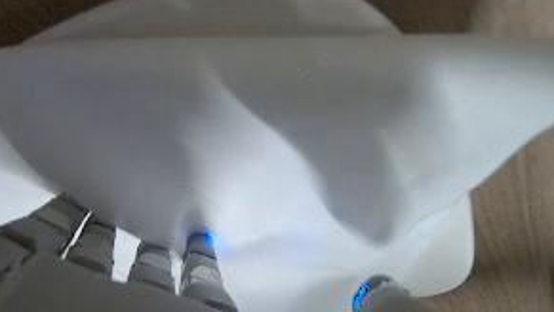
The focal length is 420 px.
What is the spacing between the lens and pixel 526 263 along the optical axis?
0.21 m

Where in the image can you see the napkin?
[231,111]

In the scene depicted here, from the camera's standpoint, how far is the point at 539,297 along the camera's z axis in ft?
0.81

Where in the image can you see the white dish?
(446, 252)

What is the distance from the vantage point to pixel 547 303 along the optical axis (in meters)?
0.25

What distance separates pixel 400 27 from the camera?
0.11 m

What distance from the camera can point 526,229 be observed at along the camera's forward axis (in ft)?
0.63

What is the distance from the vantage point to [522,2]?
0.360 ft

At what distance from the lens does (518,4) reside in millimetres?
110

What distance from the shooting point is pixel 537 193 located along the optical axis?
6.71 inches
